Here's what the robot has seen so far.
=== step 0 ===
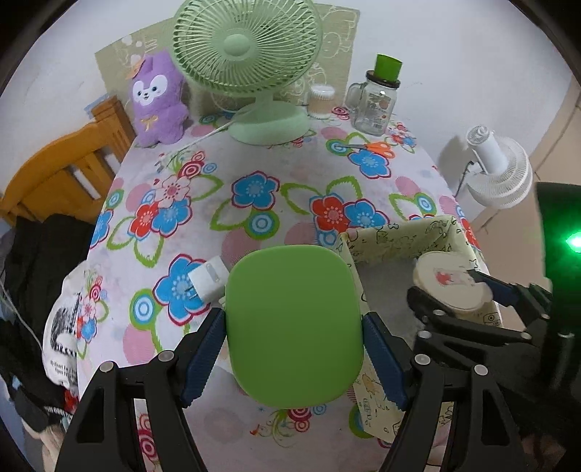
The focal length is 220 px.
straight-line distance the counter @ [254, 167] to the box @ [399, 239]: 27 centimetres
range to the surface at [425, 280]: 15 centimetres
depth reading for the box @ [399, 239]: 21 centimetres
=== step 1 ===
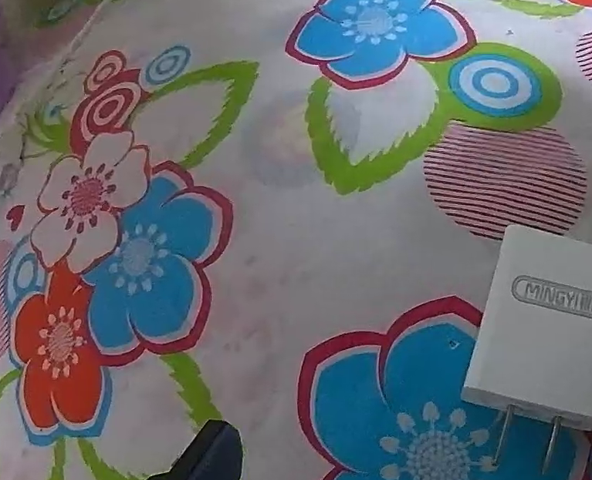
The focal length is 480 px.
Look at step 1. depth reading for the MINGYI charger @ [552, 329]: 10 centimetres
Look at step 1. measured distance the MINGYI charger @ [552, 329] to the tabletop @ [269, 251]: 9 centimetres
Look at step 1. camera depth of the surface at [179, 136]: 20 centimetres
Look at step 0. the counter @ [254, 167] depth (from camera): 36 centimetres
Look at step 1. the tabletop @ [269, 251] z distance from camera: 16 centimetres
